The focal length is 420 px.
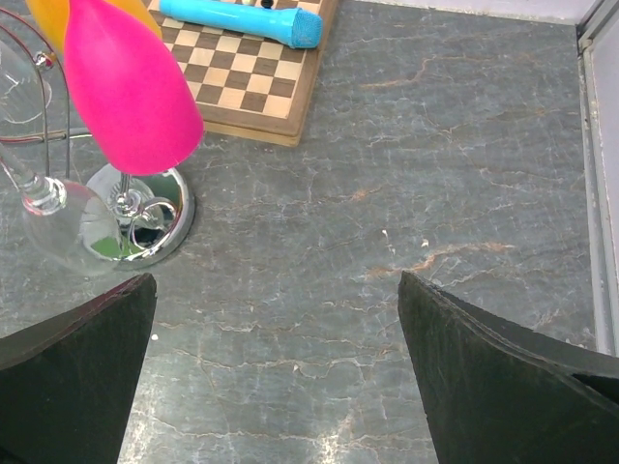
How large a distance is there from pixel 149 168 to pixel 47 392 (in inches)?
9.33

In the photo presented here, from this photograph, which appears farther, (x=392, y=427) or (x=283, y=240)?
(x=283, y=240)

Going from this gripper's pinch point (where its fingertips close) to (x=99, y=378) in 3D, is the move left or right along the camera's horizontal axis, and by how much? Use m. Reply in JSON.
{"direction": "left", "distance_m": 0.040}

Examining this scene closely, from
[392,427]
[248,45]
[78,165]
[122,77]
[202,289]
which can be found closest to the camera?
[122,77]

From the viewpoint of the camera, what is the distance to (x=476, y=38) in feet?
2.042

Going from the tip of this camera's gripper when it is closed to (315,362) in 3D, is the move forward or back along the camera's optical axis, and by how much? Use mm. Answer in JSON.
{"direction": "forward", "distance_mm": 294}

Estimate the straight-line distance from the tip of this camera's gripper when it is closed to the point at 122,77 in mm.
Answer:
177

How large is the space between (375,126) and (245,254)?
24.3cm

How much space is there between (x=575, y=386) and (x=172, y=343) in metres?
0.437

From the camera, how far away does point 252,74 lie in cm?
55.7

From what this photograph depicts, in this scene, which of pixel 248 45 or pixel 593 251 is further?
pixel 248 45

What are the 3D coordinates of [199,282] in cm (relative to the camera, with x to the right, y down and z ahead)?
(-12.7, 5.8, 47.2)

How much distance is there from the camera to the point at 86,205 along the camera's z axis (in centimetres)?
38.4

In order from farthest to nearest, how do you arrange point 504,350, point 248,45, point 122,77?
point 248,45, point 122,77, point 504,350

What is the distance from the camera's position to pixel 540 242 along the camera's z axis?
0.502m

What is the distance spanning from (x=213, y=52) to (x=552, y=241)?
494 millimetres

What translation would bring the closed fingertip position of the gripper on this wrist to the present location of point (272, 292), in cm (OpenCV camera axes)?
(-3.0, 5.1, 32.2)

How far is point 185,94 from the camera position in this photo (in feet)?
0.923

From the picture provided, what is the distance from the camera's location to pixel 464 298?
1.556ft

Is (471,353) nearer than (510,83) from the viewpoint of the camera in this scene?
Yes

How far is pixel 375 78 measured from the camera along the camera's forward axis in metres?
0.589

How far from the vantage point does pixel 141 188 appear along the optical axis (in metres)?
0.500

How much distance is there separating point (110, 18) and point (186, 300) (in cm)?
30.8

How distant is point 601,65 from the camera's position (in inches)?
24.58

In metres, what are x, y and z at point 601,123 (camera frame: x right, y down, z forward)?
(0.393, -0.147, 0.592)

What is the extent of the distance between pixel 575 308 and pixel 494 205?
14.1 centimetres

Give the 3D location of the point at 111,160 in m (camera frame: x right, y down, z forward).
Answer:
(-0.143, -0.051, 0.291)
